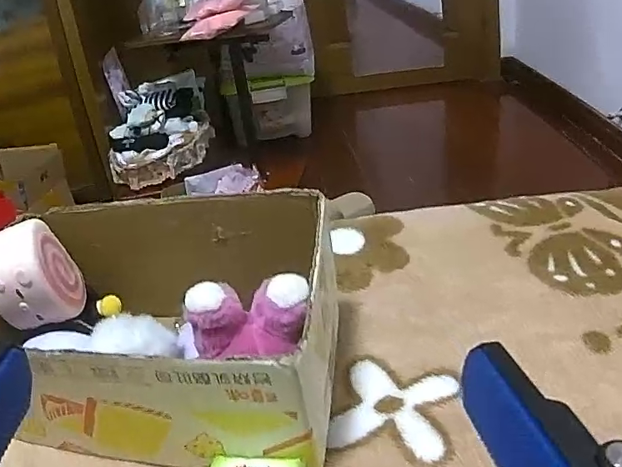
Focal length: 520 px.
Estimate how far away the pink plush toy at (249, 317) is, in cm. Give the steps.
Actual size ~ 5.7 cm
Edge pixels: (189, 324), (307, 312)
Size in pixels = sqrt((307 - 189)**2 + (324 - 312)**2) = 119 px
Depth = focal length * actual size / size in pixels = 520 * 5.7 / 119 = 24.9 cm
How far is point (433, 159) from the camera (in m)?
1.505
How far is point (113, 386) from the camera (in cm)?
24.7
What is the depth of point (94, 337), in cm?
33.5
